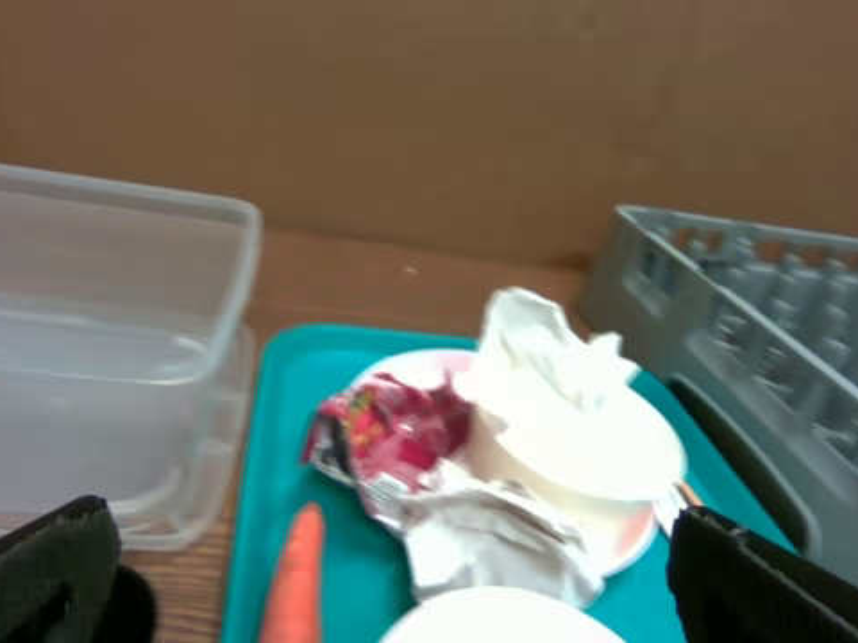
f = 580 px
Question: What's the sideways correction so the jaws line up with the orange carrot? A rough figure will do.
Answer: Around 4 cm left.

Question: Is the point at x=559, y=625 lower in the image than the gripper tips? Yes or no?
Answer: Yes.

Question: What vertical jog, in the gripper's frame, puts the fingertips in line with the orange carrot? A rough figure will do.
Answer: 13 cm down in the tool frame.

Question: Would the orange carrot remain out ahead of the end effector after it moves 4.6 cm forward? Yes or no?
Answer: Yes.

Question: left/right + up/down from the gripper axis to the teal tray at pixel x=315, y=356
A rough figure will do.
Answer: You'd move 6 cm left and 13 cm down.

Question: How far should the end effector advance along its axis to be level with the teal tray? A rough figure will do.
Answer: 29 cm in the pointing direction.

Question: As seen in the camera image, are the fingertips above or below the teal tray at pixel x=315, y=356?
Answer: The fingertips appear below the teal tray at pixel x=315, y=356 in the camera image.

